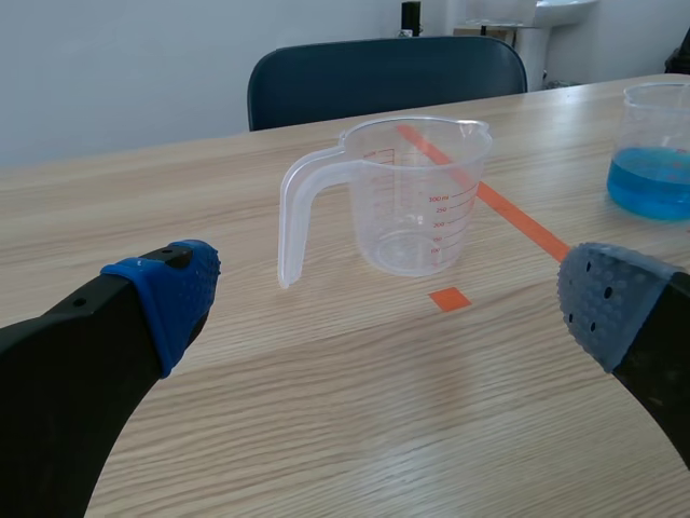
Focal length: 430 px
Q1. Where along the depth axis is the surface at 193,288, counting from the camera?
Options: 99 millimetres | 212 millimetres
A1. 99 millimetres

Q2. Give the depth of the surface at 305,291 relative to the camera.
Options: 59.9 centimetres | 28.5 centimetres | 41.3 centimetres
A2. 28.5 centimetres

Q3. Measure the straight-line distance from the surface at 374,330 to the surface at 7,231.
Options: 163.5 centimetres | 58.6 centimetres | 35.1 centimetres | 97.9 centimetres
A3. 35.1 centimetres

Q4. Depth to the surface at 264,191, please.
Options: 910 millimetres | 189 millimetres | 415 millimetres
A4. 415 millimetres

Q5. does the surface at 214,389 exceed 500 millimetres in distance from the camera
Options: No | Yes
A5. No

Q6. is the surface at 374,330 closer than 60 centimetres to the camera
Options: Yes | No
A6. Yes

